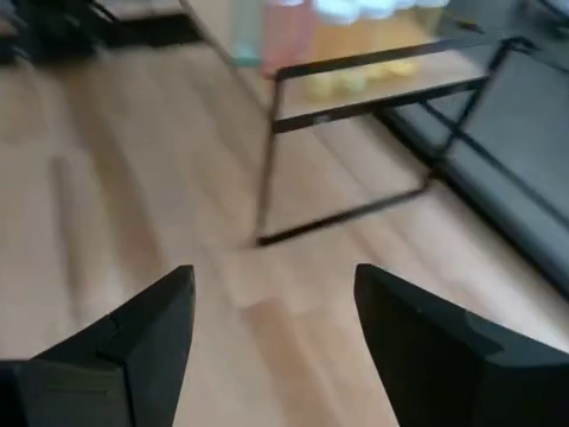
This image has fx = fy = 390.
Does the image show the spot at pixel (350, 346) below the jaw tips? Yes.
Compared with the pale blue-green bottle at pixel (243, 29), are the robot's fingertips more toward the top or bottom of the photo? The robot's fingertips are nearer the bottom of the photo than the pale blue-green bottle at pixel (243, 29).
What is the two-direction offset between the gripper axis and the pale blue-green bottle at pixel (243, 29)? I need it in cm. The in-plane displacement from the gripper axis to the pale blue-green bottle at pixel (243, 29) amounts to 1.2 centimetres left and 8.4 centimetres up.
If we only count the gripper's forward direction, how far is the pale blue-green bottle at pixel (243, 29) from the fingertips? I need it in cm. 21.8 centimetres more.
